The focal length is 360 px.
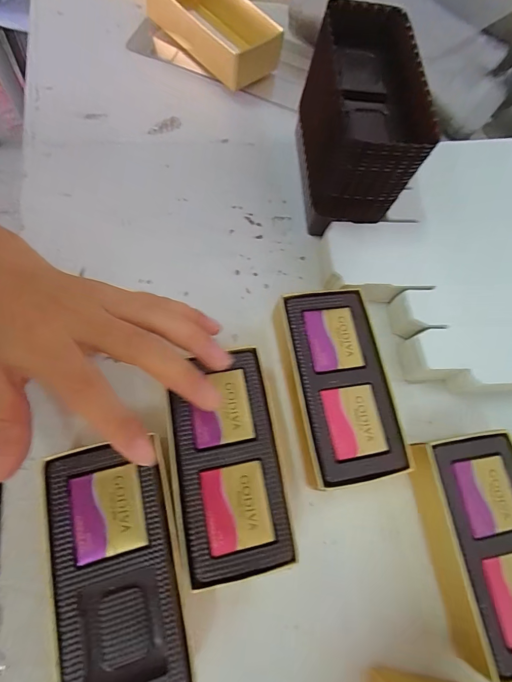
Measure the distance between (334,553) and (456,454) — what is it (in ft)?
0.300

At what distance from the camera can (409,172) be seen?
0.221m

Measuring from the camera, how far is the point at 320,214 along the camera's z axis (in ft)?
0.857

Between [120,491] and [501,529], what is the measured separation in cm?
20.5

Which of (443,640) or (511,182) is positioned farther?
(511,182)

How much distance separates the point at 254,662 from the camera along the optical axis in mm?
187

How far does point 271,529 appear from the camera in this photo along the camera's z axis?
183 mm

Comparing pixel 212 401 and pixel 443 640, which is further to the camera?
pixel 443 640

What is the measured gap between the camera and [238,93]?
0.318 m

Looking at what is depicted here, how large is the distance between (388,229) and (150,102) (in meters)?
0.224

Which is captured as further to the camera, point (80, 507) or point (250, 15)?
point (250, 15)

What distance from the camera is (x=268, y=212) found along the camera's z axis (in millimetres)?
284

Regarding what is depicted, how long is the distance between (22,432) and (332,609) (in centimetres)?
18.9

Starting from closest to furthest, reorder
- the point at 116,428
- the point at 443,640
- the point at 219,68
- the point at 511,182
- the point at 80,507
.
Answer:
1. the point at 116,428
2. the point at 80,507
3. the point at 443,640
4. the point at 511,182
5. the point at 219,68

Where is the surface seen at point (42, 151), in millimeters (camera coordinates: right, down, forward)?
(-163, -145, 274)

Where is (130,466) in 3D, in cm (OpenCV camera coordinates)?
(-6.4, 6.3, 18.3)

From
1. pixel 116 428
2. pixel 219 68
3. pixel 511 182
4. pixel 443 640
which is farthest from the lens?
pixel 219 68

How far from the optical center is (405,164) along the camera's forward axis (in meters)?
0.214

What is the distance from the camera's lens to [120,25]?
0.333 m

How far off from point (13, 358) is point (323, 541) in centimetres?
19.4

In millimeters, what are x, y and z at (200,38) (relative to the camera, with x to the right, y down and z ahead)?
(-46, -249, 299)

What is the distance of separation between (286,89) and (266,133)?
56mm

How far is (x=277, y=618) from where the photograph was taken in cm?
19.6
